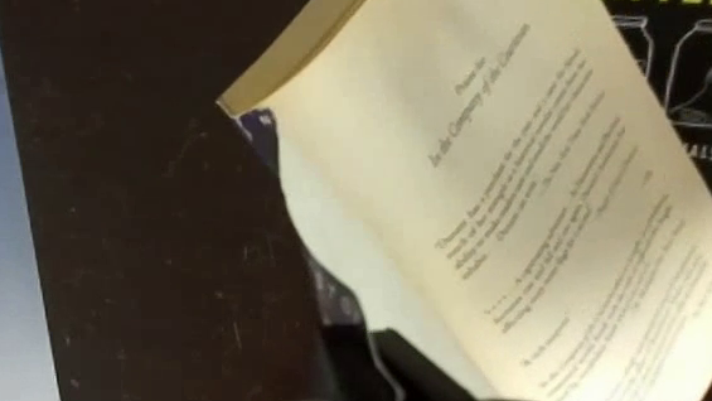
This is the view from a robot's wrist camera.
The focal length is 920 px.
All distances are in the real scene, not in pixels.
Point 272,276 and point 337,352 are 40.9 cm apart.
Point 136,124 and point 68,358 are 21.8 cm apart.
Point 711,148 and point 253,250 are 25.9 cm apart.
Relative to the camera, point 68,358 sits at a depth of 67.0 cm.
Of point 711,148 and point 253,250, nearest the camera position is point 711,148.
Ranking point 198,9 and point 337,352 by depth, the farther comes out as point 198,9.
